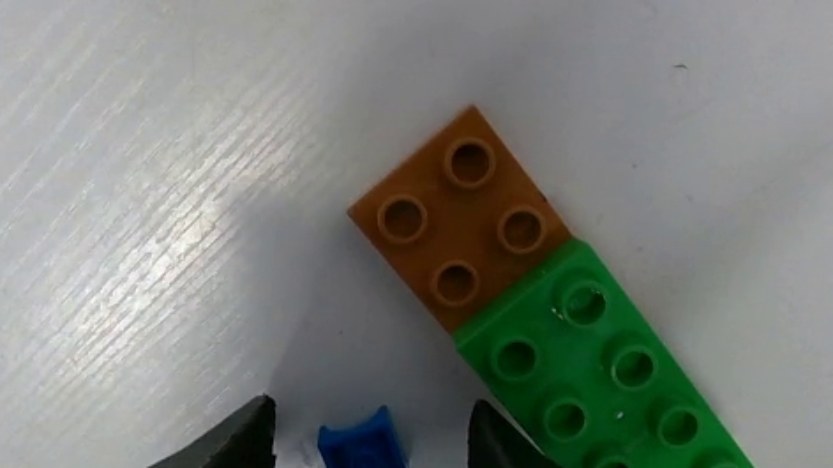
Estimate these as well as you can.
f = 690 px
Q1. gripper needs to avoid the green brick at (565, 352) — move left or right?
A1. left

Q2. Is the orange-brown brick at (459, 219) to the right of the gripper?
A2. yep

Q3. Which horizontal direction does the green brick at (565, 352) take toward the small blue brick at (366, 458) in this image, right or left?
A3. left

Q4. Which way in the image, up or down, should the robot move the small blue brick at (366, 458) to put it at the green brick at (565, 352)?
A4. up

Q5. To reach the orange-brown brick at (459, 219) in this image, which way should the green brick at (565, 352) go vertically?
A5. up

